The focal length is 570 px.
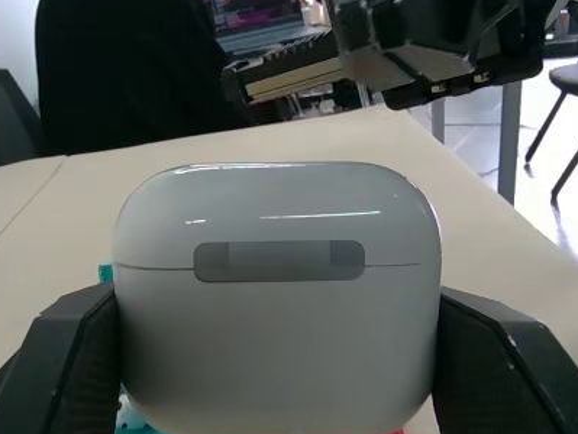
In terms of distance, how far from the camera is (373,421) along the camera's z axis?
0.088 metres

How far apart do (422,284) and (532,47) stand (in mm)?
75

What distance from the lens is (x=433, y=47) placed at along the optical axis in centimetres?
10.9

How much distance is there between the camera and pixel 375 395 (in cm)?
8.7

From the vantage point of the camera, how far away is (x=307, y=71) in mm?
126

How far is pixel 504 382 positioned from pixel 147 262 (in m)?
0.051

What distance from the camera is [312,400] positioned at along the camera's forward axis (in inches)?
3.43

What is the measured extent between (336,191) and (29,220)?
20.49 inches

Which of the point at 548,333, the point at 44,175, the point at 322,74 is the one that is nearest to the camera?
the point at 548,333

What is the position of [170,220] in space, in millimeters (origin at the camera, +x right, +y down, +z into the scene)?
(-18, 1, 83)

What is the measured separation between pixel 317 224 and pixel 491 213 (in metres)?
0.376

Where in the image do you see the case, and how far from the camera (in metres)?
(277, 301), 0.084 metres

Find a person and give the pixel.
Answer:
(113, 48)

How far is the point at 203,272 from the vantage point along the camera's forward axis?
3.28 inches

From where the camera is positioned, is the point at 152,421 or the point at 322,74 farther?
the point at 322,74

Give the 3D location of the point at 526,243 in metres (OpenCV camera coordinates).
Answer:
(0.150, 0.018, 0.384)

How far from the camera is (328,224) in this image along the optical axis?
0.084m

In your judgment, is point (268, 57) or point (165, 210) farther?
point (268, 57)

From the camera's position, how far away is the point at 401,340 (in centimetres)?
8.7
